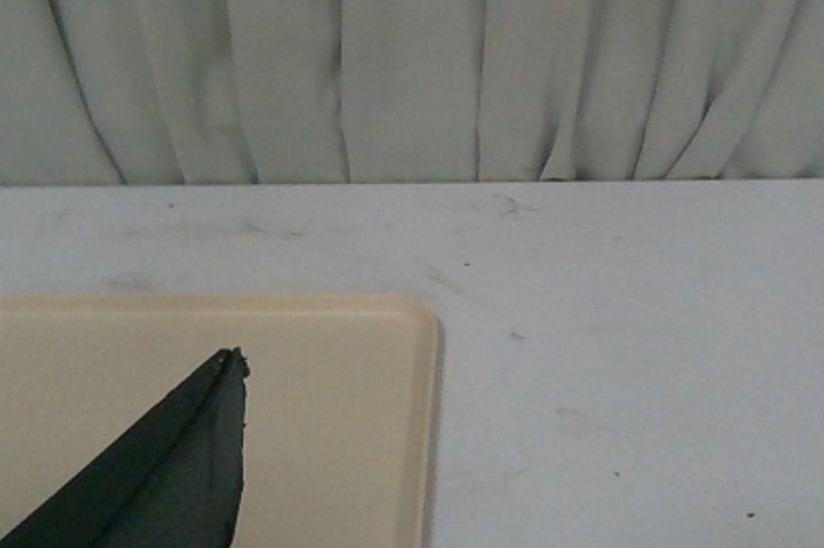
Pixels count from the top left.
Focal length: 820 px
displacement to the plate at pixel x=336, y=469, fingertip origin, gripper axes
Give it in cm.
Left 8.0cm, down 26.1cm and forward 20.0cm.
